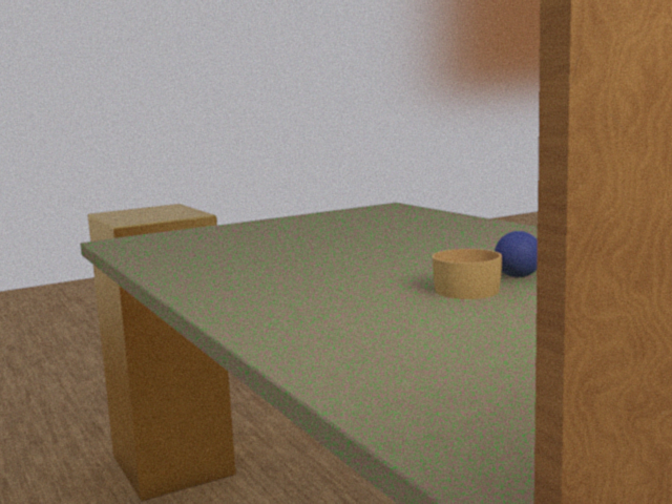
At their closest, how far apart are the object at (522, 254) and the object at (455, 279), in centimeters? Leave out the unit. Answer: 3.0
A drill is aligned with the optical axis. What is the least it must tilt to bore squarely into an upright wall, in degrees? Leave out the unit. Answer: 12
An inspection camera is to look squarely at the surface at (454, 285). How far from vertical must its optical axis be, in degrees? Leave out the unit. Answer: 85
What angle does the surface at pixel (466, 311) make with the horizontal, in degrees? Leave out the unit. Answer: 0
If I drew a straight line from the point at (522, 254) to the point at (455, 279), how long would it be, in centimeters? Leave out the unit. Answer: 13.2
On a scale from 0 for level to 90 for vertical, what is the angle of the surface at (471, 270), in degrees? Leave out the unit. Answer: 89
